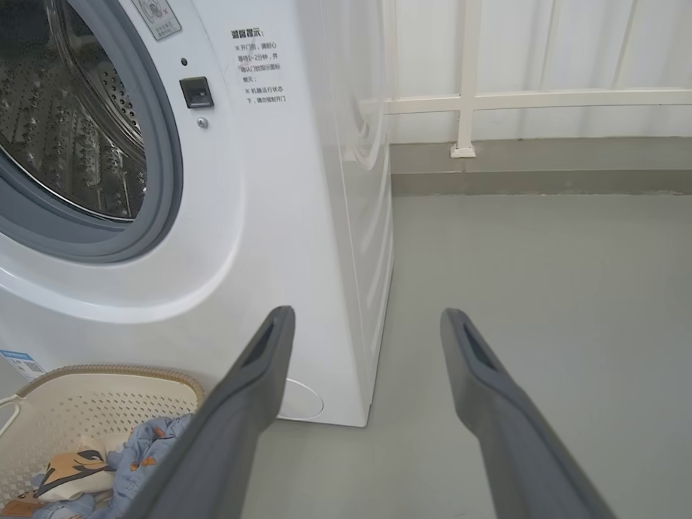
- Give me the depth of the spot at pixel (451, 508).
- approx. 42.8 centimeters
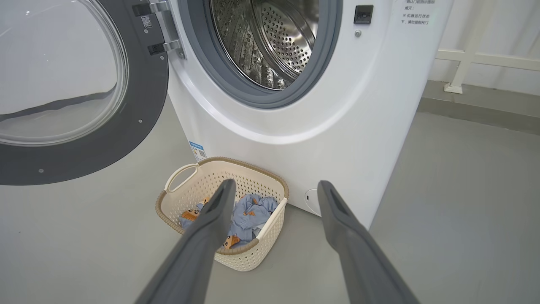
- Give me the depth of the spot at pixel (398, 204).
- approx. 55.3 centimeters
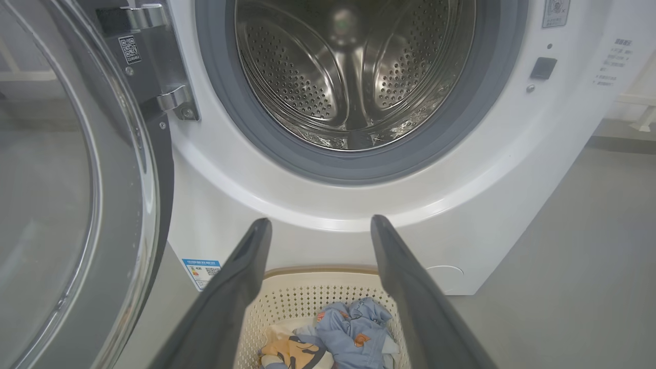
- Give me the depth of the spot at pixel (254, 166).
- approx. 33.1 centimeters
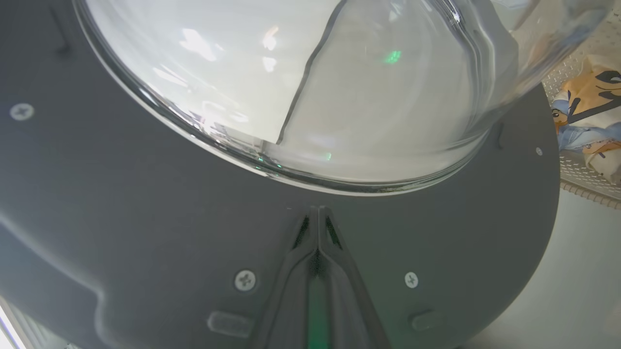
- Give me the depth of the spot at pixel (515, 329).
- approx. 39.4 centimeters
